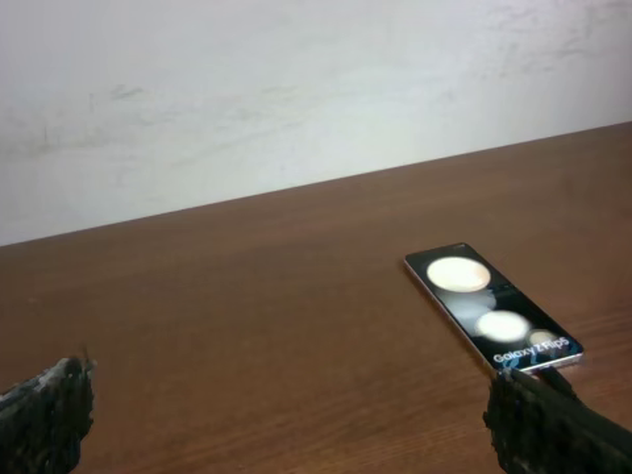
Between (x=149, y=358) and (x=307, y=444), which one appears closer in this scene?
(x=307, y=444)

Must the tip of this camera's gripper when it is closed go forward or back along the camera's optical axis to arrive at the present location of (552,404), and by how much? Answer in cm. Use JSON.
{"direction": "back", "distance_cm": 1.7}

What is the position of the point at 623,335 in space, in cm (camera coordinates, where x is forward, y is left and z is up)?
(33.3, -23.5, -7.5)

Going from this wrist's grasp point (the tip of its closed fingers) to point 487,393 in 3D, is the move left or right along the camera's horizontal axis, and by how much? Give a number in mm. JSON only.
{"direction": "right", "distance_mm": 123}

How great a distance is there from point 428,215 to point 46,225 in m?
0.510

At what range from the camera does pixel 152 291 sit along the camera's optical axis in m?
0.442

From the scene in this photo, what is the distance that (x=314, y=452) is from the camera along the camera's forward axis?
0.885ft

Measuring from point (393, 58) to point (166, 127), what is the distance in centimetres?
32.3

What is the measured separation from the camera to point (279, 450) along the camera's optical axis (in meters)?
0.272

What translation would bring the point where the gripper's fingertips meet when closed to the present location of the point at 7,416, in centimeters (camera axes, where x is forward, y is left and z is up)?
(-2.1, 5.1, 0.1)

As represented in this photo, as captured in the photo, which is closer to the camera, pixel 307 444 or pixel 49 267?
pixel 307 444

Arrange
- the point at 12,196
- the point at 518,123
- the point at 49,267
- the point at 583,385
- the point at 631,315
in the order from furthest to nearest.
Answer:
the point at 518,123, the point at 12,196, the point at 49,267, the point at 631,315, the point at 583,385

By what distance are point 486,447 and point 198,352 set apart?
226 millimetres

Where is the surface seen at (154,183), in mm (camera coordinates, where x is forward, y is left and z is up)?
(585, 225, 74)

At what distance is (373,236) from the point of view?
0.498 m

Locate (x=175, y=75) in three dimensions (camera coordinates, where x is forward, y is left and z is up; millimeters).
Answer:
(531, 177, 204)

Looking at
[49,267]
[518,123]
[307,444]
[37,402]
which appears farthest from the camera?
[518,123]

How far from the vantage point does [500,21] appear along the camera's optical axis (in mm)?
614

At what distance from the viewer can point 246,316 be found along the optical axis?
15.49 inches

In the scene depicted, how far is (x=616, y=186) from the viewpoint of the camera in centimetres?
55.3

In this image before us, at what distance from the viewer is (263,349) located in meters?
0.354

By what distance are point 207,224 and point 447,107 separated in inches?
15.56

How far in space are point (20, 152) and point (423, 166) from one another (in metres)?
0.558

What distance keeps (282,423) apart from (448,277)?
20.7 centimetres

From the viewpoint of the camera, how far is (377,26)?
22.48 inches

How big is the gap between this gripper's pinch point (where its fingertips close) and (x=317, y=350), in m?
0.259

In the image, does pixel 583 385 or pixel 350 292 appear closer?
pixel 583 385
